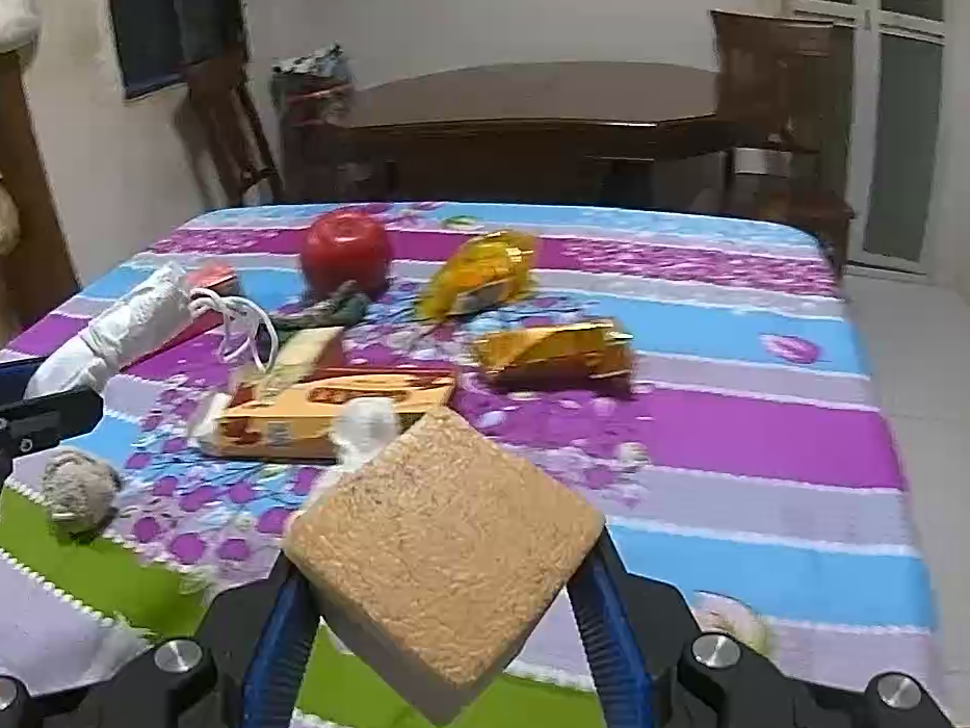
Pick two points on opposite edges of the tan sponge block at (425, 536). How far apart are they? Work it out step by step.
Actual size ≈ 3.9 cm
Opposite edges: (354, 473), (530, 630)
Size in the image = sqrt((530 - 354)^2 + (630 - 473)^2) = 236 px
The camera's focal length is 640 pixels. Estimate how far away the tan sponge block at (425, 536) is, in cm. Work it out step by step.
Distance from the camera = focal length * actual size / size in the image = 640 * 3.9 / 236 = 10.6 cm
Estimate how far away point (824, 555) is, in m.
0.240
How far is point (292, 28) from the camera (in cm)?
211.4
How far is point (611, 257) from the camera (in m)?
0.530
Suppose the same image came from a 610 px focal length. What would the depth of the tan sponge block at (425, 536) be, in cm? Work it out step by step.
Distance from the camera = focal length * actual size / size in the image = 610 * 3.9 / 236 = 10.1 cm
